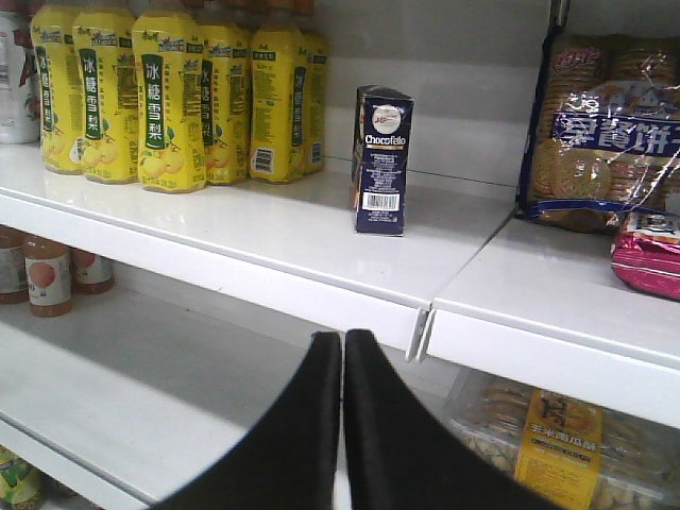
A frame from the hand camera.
Prompt: How far is the spot at pixel 301,389 from me, looking through this camera (cm)?
Response: approximately 8.9 cm

Prompt: Need depth of the spot at pixel 367,285 from the camera. (in cm)
Response: approximately 35.9 cm

Prompt: Order the spot at pixel 114,409 and the spot at pixel 35,204 by distance to the camera: which is closest?
Response: the spot at pixel 35,204

Prompt: How far back from the lens is the spot at pixel 26,253 (cm)?
Response: approximately 86.7 cm

Prompt: Which is farther from the spot the photo was taken from, the spot at pixel 651,332 or the spot at pixel 29,255?
Response: the spot at pixel 29,255

